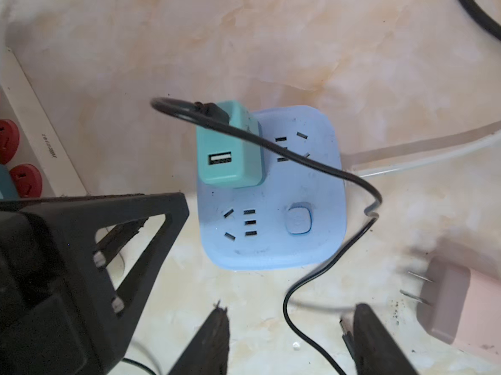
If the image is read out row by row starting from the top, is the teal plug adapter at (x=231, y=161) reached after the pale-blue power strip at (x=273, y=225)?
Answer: no
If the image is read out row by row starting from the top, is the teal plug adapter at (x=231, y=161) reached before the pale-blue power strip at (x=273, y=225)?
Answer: yes
